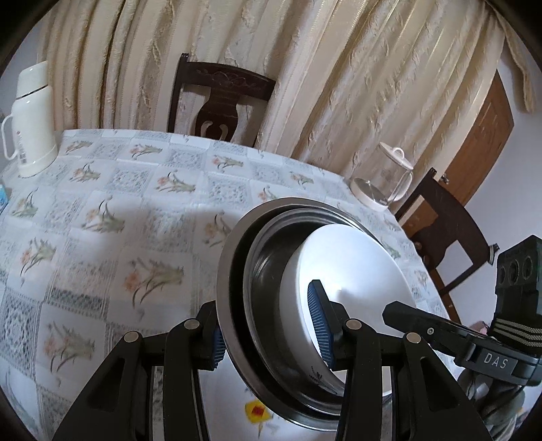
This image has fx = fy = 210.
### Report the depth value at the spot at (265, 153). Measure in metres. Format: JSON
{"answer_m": 0.545}

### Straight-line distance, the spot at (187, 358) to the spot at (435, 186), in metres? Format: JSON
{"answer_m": 0.845}

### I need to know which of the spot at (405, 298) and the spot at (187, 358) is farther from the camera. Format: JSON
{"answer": "spot at (405, 298)"}

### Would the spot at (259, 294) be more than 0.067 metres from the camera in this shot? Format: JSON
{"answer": true}

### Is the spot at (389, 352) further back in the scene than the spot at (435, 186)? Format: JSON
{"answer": false}

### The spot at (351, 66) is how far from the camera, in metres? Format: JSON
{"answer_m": 0.540}

